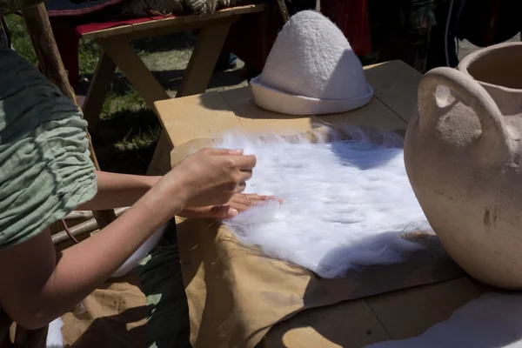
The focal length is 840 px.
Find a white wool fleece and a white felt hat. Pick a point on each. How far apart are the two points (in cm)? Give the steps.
White wool fleece: at (330, 202), depth: about 163.4 cm
White felt hat: at (311, 70), depth: about 197.5 cm
Difference across the image: about 29.8 cm
Depth difference = 197.5 - 163.4 = 34.1 cm
Straight-line distance = sqrt(difference across the image^2 + depth difference^2) = sqrt(29.8^2 + 34.1^2) = 45.3 cm
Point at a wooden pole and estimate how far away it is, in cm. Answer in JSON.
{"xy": [56, 73], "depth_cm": 189.7}
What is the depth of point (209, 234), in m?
1.604
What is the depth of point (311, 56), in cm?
197.9
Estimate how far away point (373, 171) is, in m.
1.717
